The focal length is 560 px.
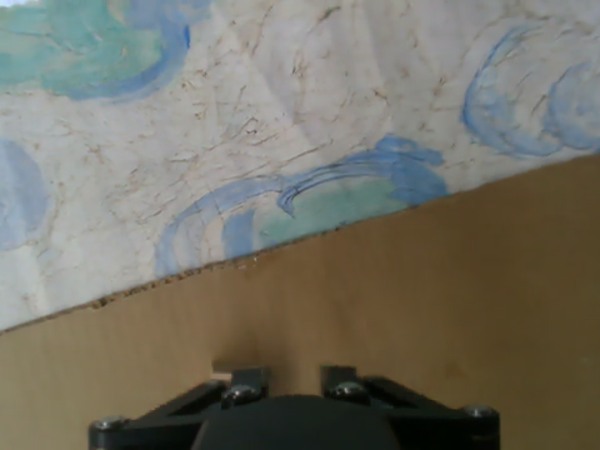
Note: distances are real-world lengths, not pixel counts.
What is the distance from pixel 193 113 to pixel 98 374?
0.16 metres

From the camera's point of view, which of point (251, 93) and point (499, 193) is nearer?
point (251, 93)

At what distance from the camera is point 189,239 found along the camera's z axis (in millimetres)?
334

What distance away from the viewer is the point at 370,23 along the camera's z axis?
0.36 m

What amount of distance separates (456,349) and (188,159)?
20.3 cm

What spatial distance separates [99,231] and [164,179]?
0.05 meters

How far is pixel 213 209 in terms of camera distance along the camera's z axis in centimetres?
33.7

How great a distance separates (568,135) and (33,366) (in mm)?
361

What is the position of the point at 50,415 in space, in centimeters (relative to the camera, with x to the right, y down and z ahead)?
(-13.8, 10.6, 31.7)

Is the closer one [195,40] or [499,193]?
[195,40]

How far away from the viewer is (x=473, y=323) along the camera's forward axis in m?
0.36

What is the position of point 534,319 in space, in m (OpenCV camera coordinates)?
(0.151, 0.061, 0.364)

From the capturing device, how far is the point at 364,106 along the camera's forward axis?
0.35 m

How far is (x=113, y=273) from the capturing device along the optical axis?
0.33m

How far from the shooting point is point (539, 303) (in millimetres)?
365

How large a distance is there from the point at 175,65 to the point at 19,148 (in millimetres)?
99

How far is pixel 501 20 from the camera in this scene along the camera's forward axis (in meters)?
0.37

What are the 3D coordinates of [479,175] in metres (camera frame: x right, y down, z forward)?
(0.117, -0.032, 0.367)

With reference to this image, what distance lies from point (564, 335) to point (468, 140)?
141mm

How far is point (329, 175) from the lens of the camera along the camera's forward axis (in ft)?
1.15
